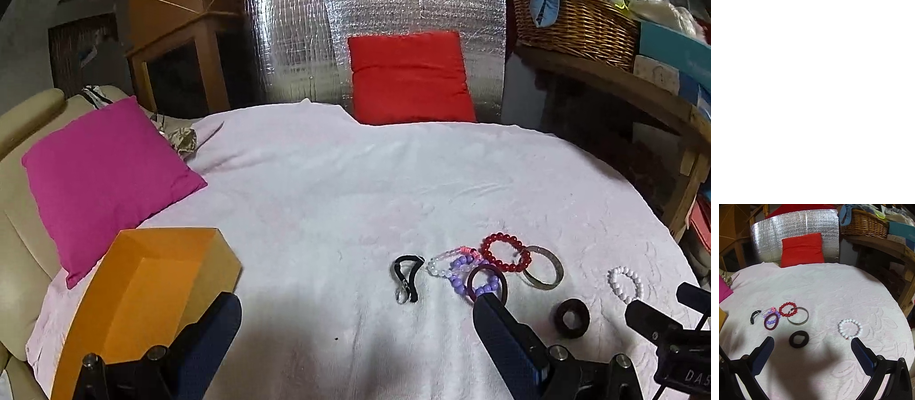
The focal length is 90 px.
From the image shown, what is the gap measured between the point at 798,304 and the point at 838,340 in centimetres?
17.3

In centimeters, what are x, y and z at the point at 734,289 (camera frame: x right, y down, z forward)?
(-66.2, -11.9, 53.1)

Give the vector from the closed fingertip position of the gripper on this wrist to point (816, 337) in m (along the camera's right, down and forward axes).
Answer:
(0.006, 0.038, 0.087)

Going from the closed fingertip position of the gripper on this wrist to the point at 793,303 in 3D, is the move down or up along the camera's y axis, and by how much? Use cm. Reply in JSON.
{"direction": "up", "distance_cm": 4.2}

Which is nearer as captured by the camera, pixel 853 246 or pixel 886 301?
pixel 886 301

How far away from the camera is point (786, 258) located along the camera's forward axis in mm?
765

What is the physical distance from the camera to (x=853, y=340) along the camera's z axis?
9.9cm

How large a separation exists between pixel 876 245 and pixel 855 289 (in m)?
0.33

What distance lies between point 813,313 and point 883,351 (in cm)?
23.1

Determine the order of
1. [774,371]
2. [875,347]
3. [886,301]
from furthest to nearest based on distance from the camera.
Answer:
[886,301] > [875,347] > [774,371]

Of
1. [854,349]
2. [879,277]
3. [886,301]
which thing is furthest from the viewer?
[879,277]

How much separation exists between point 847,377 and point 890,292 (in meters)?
0.72

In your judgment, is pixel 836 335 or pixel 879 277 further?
pixel 879 277

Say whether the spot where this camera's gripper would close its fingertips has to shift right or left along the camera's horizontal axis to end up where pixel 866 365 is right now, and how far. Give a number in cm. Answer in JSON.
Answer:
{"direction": "right", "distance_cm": 5.4}

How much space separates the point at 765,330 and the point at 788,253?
78.8 cm

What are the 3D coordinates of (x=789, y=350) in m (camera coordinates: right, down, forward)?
(-0.062, 0.111, 0.186)

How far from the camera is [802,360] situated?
0.555 ft

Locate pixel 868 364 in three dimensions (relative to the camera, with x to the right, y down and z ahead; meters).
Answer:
(0.047, 0.053, 0.059)

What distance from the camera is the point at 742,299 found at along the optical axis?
0.38m

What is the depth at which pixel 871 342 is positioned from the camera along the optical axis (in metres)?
0.19

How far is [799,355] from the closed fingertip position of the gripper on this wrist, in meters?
0.09

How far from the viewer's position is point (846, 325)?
0.23 meters

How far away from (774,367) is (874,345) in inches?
9.54

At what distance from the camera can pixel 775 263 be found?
709 mm

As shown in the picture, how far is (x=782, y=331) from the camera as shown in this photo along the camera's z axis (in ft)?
0.74

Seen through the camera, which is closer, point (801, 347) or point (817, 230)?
point (801, 347)

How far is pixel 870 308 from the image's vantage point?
11.13 inches
